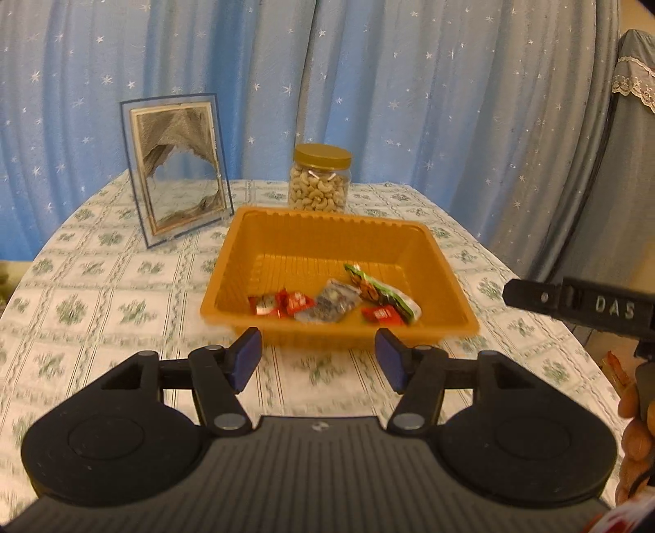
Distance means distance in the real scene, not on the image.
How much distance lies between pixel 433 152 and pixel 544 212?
0.635 m

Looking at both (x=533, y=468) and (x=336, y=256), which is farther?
(x=336, y=256)

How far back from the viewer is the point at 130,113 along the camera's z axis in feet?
1.084

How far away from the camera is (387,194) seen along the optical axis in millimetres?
725

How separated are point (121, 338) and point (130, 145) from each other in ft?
0.846

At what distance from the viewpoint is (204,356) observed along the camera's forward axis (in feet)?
0.301

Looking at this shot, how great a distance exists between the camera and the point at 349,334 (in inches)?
10.27

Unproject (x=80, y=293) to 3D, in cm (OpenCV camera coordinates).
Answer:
(-31.6, 4.5, 31.2)

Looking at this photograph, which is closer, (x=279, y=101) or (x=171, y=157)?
(x=171, y=157)

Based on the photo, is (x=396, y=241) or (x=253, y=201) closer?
(x=396, y=241)

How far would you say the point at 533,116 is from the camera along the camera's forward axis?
2.743ft

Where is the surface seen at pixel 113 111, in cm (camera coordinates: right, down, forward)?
(-50.0, -35.9, 55.2)

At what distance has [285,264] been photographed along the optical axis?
0.427 meters

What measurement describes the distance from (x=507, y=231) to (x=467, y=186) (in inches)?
16.80

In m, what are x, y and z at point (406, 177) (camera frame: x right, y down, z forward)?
(0.245, -0.230, 0.818)

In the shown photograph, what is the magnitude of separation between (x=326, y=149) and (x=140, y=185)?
0.968 ft

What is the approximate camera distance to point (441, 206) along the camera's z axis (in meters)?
0.990

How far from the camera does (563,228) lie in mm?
1027

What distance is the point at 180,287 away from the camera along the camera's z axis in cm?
36.0

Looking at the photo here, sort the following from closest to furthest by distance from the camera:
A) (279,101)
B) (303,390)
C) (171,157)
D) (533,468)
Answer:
1. (533,468)
2. (303,390)
3. (171,157)
4. (279,101)

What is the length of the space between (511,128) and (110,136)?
3.713ft

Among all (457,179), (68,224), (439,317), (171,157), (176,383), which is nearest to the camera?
(176,383)

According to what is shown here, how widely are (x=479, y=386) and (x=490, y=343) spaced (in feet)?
1.094
